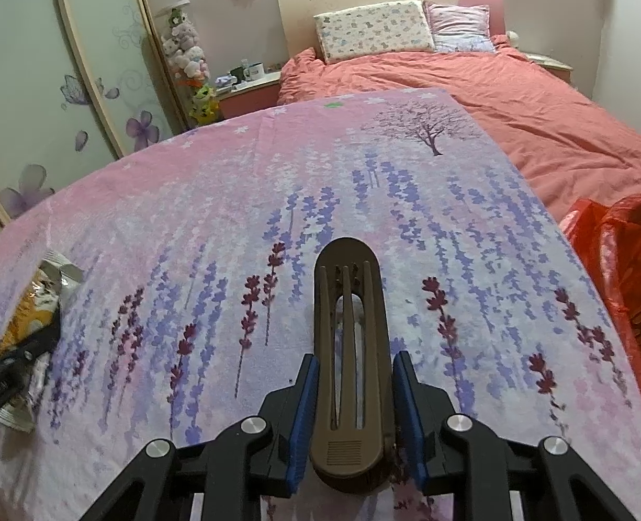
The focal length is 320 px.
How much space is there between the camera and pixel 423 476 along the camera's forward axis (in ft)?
0.190

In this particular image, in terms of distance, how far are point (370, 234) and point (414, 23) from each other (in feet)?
6.742

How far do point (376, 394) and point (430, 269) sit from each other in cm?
8.1

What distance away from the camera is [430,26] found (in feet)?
5.140

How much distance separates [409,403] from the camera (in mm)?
81

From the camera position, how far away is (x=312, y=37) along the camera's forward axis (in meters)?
1.722

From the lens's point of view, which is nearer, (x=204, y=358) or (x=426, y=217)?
(x=204, y=358)

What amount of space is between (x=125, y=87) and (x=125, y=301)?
1923mm

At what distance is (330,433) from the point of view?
92mm

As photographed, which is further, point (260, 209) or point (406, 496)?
point (260, 209)

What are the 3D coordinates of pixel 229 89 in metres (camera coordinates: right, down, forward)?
(-0.586, -1.057, 1.753)

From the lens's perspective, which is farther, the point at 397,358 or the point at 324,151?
the point at 324,151

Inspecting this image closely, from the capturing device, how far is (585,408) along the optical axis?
0.292 ft

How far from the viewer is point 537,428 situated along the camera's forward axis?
0.092 meters

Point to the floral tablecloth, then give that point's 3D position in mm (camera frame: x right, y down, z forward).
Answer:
[462, 269], at (72, 4, 154)

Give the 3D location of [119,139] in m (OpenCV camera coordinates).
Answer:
(-1.101, -0.665, 1.417)

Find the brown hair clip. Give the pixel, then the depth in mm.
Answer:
[351,358], 112 mm

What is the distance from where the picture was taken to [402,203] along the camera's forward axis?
20.0 centimetres

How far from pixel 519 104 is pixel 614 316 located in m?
1.189
